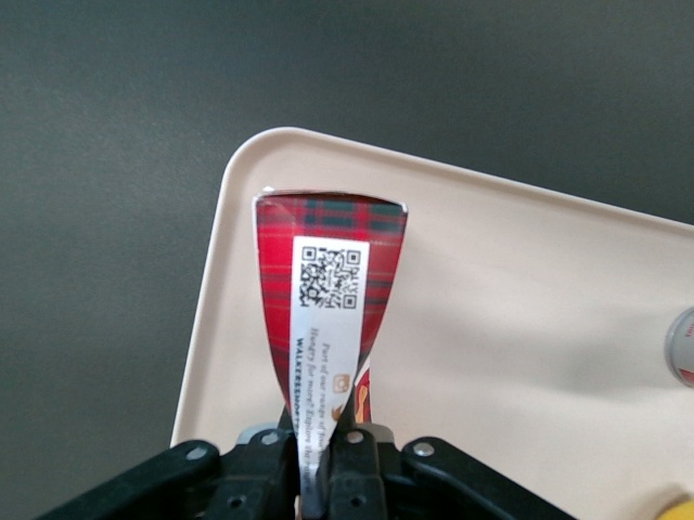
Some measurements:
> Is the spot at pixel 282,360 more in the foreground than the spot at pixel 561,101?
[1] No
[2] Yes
2
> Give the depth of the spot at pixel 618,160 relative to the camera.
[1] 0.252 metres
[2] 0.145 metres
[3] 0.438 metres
1
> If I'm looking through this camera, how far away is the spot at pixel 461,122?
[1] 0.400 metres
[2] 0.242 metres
2
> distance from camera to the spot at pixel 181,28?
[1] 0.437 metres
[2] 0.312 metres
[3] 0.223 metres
3
